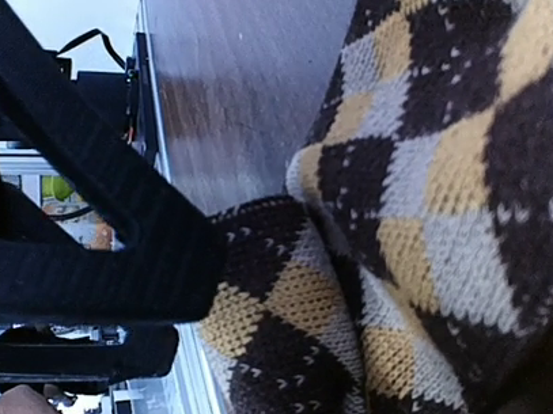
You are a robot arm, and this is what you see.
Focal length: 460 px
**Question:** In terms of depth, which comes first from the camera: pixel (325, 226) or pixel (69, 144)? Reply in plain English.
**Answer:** Pixel (69, 144) is closer to the camera.

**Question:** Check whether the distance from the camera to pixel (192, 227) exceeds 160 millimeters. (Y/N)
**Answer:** N

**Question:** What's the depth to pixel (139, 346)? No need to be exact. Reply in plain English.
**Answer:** 123 millimeters or so.

